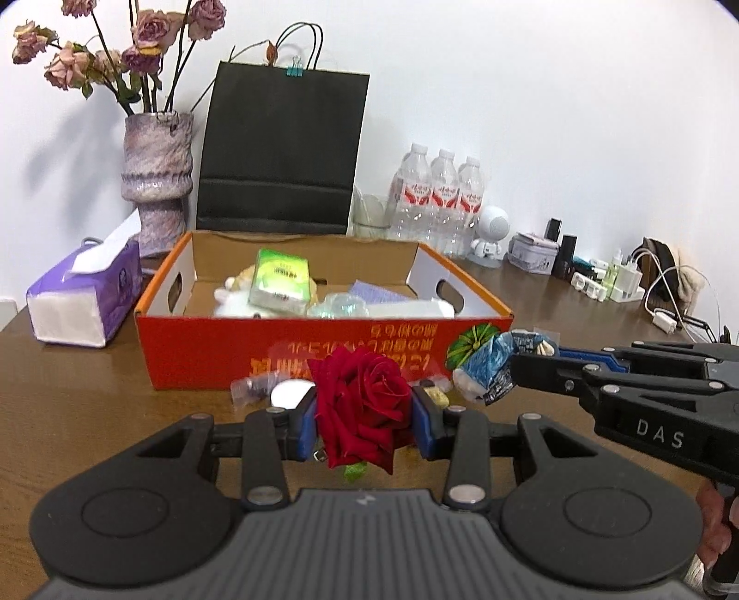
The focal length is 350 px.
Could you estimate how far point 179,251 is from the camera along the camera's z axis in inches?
13.47

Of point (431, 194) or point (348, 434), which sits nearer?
point (348, 434)

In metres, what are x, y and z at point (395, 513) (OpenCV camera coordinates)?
(0.005, 0.037, 0.055)

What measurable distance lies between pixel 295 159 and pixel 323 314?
1.106ft

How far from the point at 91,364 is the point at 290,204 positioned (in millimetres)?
391

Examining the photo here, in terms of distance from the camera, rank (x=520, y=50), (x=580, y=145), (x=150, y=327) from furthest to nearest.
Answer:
(x=580, y=145)
(x=520, y=50)
(x=150, y=327)

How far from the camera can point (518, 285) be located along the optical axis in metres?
0.658

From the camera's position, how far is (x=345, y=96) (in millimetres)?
477

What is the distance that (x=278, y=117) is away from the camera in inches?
18.66

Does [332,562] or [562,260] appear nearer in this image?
[332,562]

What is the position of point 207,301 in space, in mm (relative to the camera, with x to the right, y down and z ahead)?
(-197, -11, 388)

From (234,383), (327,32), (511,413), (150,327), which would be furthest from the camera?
(327,32)

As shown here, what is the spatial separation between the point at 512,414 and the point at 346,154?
1.474ft

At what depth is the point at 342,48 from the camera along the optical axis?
52.2 cm

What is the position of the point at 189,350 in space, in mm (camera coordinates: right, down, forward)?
(-135, 30, 233)

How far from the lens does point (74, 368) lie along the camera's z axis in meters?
0.233

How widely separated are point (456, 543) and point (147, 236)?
0.615 m

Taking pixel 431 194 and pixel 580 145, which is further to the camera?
pixel 580 145

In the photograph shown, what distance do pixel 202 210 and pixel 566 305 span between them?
2.236 feet

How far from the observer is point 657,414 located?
0.084 m

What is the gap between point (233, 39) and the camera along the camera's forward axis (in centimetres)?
46.0

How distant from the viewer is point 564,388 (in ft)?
0.504

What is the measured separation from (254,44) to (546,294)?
72.8 centimetres
